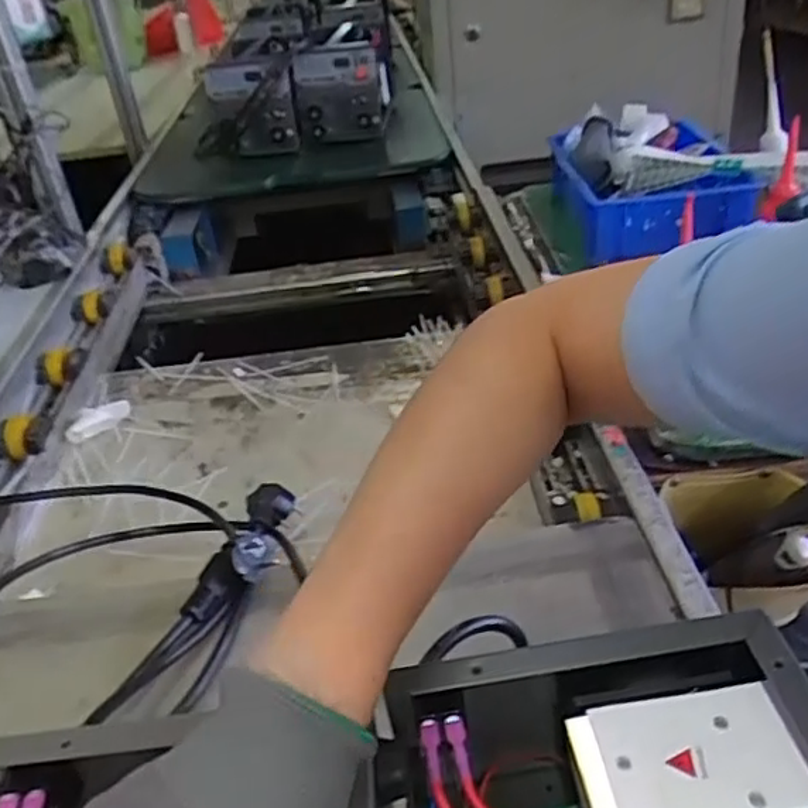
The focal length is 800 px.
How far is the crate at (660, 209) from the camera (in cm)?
102.4
